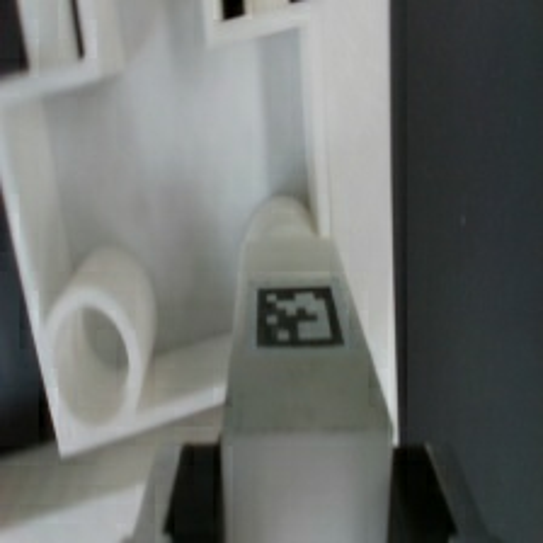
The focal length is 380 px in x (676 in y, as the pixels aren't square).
how far past the point at [275, 449] is the point at [374, 115], depth-wise
=> 55 mm farther.
checking depth order, the point at [146, 311] or the point at [243, 27] nearer the camera?
=> Should be the point at [243, 27].
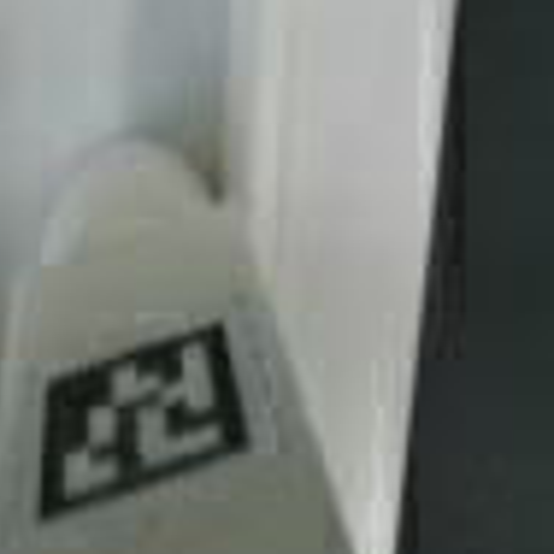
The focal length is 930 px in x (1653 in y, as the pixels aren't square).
how far past the point at [79, 238] is the point at [468, 44], depth-wise
=> 21 mm farther.
checking depth order, the point at [209, 44] or the point at [162, 480] nearer the camera?
=> Should be the point at [162, 480].
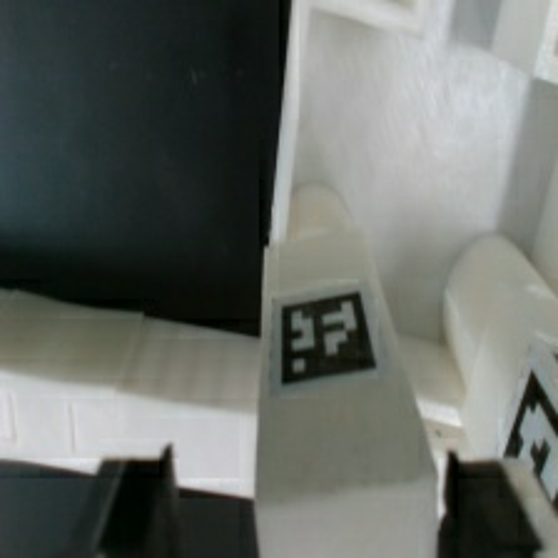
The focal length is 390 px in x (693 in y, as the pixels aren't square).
how far past the point at [526, 53] is the point at [155, 327], depth-wise
=> 33 mm farther.
checking depth order, the point at [347, 464] or the point at [83, 349] nearer the camera?
=> Should be the point at [347, 464].
